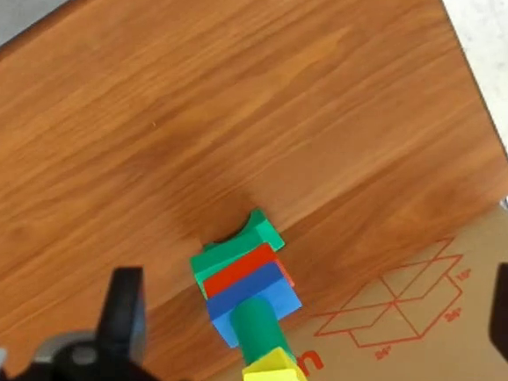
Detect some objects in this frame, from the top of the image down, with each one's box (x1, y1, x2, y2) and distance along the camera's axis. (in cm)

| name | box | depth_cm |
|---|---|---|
| red block | [203, 243, 294, 298] | 48.8 |
| blue block | [207, 262, 301, 349] | 45.1 |
| green cylinder block | [230, 297, 294, 366] | 43.1 |

